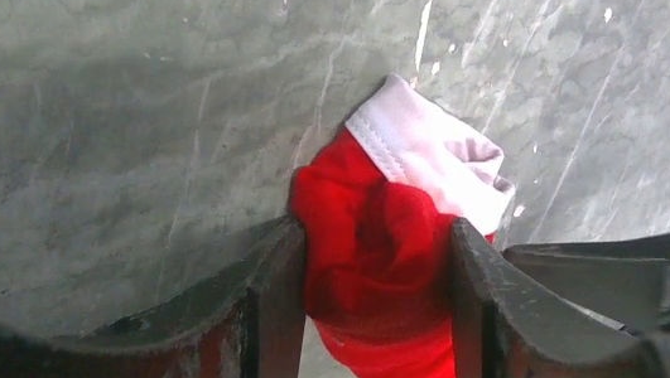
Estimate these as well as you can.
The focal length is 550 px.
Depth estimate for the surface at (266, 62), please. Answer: 12.9 cm.
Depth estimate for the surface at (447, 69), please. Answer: 17.0 cm.
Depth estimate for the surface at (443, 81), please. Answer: 17.1 cm.
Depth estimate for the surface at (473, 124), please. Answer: 18.9 cm.
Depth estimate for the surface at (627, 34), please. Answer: 24.2 cm.
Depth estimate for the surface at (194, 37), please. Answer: 11.7 cm.
